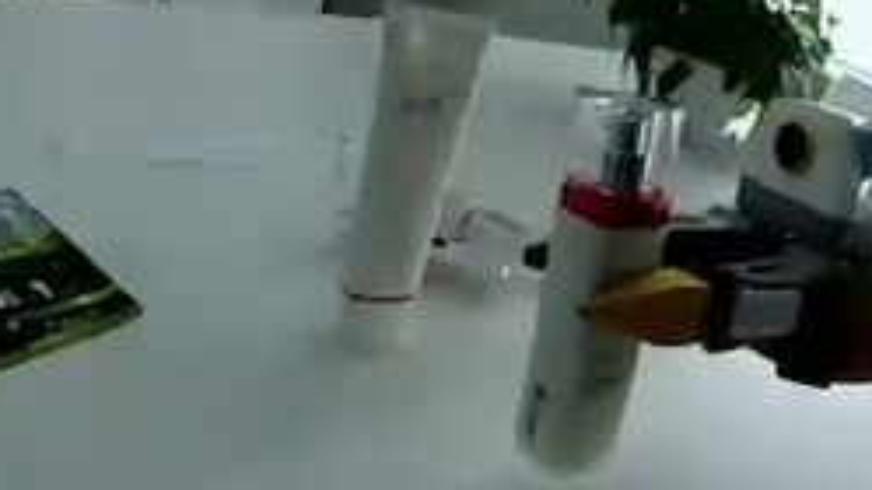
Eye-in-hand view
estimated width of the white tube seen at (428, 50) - 4.4 centimeters
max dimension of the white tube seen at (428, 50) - 17.4 centimeters
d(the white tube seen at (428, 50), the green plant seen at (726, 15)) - 77.9 centimeters
